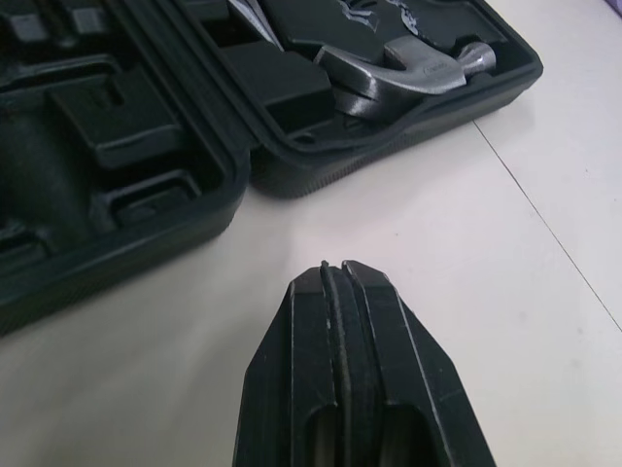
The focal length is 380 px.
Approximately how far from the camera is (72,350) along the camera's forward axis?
0.108 metres

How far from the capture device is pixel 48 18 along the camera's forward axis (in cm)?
13.5

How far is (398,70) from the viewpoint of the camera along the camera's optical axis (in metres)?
0.190

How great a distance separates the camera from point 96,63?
137 mm

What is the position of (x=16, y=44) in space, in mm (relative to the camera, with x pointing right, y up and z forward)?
(-99, 64, 127)

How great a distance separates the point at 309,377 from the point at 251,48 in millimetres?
142

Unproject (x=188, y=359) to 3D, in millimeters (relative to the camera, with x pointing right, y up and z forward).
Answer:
(-38, -38, 116)

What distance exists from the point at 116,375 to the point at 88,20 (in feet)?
0.415

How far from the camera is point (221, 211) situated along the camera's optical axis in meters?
0.116

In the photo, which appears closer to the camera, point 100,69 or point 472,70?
point 100,69

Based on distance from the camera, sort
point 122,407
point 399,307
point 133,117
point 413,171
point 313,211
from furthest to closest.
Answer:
point 413,171 > point 313,211 > point 133,117 > point 122,407 > point 399,307

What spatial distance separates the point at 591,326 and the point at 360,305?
168 millimetres

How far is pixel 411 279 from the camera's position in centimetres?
15.8

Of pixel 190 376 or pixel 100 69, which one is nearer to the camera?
pixel 190 376

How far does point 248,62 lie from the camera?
152 mm

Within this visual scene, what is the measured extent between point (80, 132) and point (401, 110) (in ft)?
0.427

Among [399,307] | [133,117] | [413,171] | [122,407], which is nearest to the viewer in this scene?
[399,307]

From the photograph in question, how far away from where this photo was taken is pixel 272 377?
61 mm

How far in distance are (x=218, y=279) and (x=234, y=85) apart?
72 millimetres

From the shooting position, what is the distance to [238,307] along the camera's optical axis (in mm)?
129

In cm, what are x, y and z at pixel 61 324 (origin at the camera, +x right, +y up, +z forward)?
(-7.3, -2.6, 11.1)

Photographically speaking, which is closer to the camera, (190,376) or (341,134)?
(190,376)

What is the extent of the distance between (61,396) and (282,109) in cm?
11.9
